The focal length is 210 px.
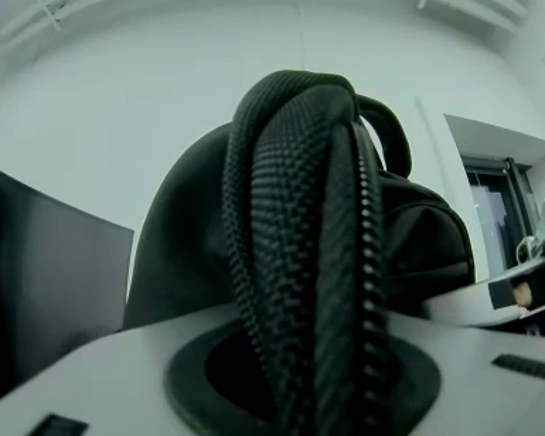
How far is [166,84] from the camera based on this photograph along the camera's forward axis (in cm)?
82.3

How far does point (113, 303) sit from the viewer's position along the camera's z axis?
1.068ft

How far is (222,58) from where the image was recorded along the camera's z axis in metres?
0.856

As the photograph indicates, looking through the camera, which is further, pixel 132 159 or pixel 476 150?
pixel 476 150

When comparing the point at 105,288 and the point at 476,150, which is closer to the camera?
the point at 105,288

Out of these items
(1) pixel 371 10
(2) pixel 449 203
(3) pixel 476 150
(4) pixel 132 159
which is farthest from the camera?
(1) pixel 371 10

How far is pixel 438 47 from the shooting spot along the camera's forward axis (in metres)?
0.897

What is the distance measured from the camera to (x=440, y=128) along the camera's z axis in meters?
0.665

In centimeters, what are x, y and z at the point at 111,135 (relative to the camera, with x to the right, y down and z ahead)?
(-69.6, -33.3, 75.8)

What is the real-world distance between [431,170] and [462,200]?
0.154 metres

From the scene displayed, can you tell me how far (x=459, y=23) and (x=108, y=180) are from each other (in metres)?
2.846

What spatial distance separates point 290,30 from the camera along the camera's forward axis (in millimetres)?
918

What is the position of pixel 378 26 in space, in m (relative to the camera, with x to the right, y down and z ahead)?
(0.668, -1.219, 0.947)

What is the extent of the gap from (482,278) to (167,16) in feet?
7.315

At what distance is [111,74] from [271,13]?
1029 millimetres

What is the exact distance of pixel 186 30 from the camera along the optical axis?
96.6 centimetres

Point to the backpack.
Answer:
[310, 256]

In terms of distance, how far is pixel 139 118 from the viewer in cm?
77.4
